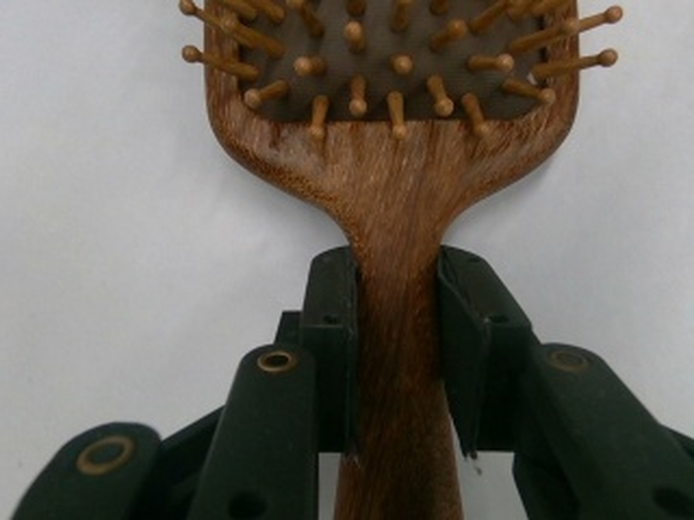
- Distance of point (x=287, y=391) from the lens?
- 61 millimetres.
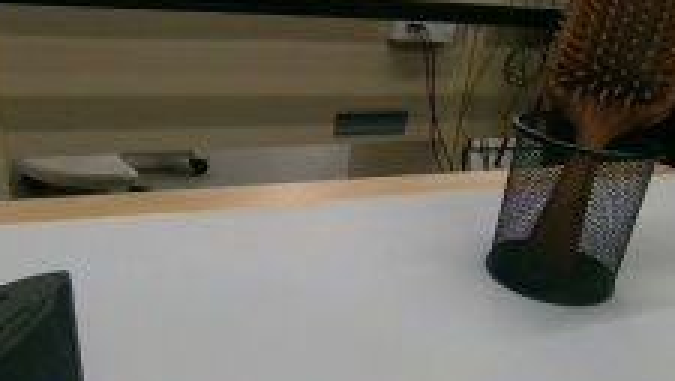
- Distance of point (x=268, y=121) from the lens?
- 1620 millimetres.
